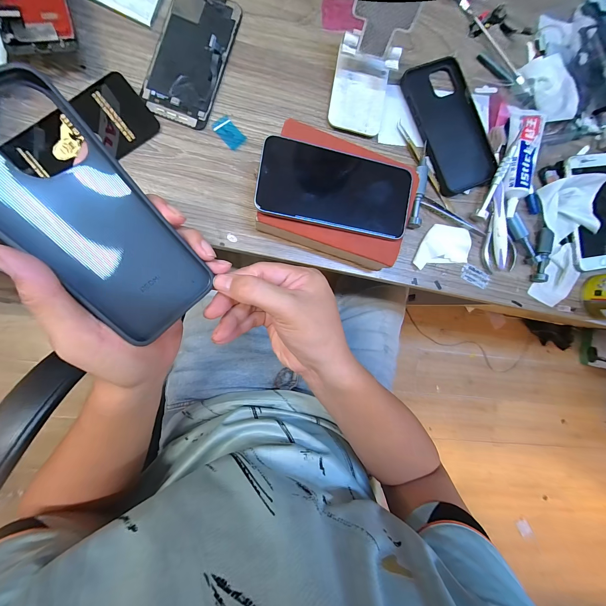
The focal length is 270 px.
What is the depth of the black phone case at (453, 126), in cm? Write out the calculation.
Edge pixels: (424, 63), (473, 188)
True span across the view ≈ 17.0 cm
Span in the image = √((473 − 424)² + (188 − 63)²) = 134 px
Distance from the camera = focal length × true span ÷ span in the image = 270 × 17.0 ÷ 134 = 34.3 cm
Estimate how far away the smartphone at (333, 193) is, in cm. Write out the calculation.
Edge pixels: (258, 172), (408, 203)
True span across the view ≈ 16.1 cm
Span in the image = √((408 − 258)² + (203 − 172)²) = 153 px
Distance from the camera = focal length × true span ÷ span in the image = 270 × 16.1 ÷ 153 = 28.4 cm
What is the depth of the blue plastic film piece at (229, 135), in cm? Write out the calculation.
Edge pixels: (217, 120), (241, 146)
True span across the view ≈ 4.1 cm
Span in the image = √((241 − 217)² + (146 − 120)²) = 35 px
Distance from the camera = focal length × true span ÷ span in the image = 270 × 4.1 ÷ 35 = 31.6 cm
